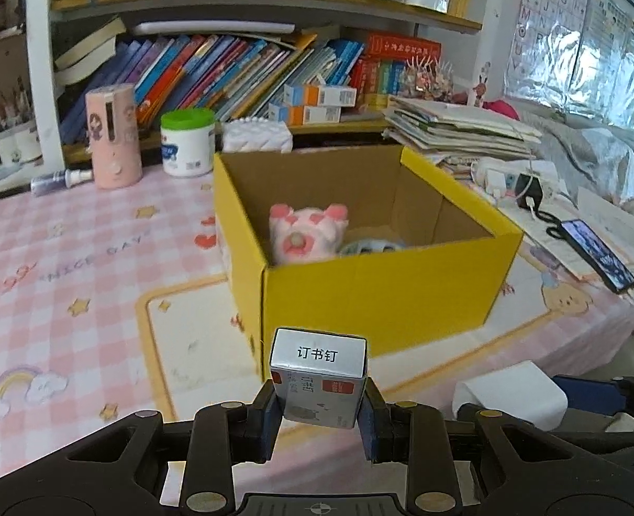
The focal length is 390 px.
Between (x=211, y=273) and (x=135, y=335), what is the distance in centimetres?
11.7

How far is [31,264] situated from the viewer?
1.348 ft

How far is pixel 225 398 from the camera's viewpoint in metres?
0.295

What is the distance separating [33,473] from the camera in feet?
0.176

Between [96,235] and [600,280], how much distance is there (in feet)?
2.461

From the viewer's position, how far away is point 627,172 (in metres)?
1.487

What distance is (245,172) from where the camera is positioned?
1.398 ft

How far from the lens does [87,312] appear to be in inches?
13.96

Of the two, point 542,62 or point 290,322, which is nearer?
point 290,322

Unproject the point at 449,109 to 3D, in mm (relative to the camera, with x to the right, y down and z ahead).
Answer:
(271, -311, 736)

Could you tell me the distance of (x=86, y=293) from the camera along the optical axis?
0.379 meters

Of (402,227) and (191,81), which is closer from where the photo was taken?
(402,227)

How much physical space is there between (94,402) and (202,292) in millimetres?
164

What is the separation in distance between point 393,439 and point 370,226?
1.488ft

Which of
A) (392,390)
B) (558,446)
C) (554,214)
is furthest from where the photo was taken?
(554,214)

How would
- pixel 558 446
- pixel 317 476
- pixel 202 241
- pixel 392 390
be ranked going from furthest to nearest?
pixel 202 241, pixel 392 390, pixel 317 476, pixel 558 446

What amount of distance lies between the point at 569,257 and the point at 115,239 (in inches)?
26.28

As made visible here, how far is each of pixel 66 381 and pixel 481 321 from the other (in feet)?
1.356

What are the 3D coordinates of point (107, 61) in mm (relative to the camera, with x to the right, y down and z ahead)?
(-396, -384, 601)

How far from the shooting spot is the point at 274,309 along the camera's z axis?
0.265m

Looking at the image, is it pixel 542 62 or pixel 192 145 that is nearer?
pixel 192 145

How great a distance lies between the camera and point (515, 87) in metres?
1.322

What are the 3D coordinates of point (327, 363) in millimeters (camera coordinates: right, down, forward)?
(3, 31, 112)
